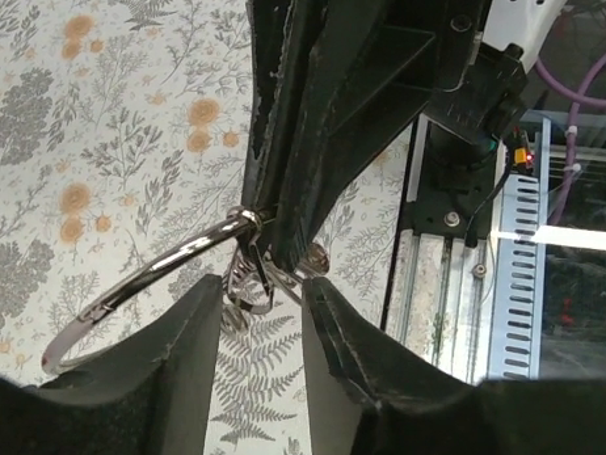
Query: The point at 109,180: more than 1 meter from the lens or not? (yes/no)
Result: No
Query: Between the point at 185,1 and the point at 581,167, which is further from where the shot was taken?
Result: The point at 185,1
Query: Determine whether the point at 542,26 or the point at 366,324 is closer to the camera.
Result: The point at 366,324
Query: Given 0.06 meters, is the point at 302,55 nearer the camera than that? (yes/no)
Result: No
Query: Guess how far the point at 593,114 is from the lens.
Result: Approx. 0.522 meters
